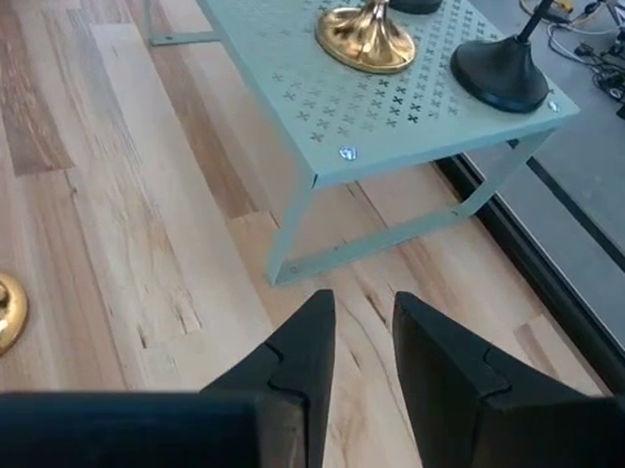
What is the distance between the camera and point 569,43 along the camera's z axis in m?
2.62

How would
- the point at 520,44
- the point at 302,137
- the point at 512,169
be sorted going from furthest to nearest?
the point at 512,169
the point at 520,44
the point at 302,137

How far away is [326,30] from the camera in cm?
25.9

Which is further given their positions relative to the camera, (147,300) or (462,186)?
(462,186)

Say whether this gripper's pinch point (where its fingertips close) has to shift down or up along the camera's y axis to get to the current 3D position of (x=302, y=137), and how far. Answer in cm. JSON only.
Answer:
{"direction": "up", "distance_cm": 6.8}

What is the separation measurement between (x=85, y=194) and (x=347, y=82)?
0.21 m

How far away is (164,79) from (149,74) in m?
0.02

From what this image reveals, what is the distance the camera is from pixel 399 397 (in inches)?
11.35

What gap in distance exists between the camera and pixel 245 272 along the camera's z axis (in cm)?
31.7

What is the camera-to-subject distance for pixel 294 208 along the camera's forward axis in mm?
235

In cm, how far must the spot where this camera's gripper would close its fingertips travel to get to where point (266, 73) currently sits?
16.8

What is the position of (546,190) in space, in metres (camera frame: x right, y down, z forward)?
(0.994, -0.186, 1.760)

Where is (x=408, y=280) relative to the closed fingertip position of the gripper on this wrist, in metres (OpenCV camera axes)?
(0.065, 0.019, 0.235)

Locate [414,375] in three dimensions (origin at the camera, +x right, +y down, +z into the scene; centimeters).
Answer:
(2.1, 2.9, 8.5)

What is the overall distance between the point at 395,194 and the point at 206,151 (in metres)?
0.17

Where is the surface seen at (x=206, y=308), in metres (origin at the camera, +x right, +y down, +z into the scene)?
(-0.073, 0.052, 0.294)

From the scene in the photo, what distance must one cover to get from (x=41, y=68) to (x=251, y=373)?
1.420 feet

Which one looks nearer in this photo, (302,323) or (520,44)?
(302,323)

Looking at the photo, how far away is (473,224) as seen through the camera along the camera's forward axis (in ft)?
1.30

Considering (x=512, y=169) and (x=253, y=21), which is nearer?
(x=253, y=21)

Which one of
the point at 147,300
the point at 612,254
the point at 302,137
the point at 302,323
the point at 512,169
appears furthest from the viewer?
the point at 612,254

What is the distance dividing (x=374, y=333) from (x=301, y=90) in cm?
17.9

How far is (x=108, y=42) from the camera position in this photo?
0.42m

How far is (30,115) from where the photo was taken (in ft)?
1.16

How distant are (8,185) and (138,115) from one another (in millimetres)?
118

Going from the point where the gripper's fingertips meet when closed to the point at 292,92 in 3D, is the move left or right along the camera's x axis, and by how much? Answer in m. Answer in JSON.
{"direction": "left", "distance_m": 0.025}

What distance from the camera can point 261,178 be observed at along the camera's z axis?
1.212ft
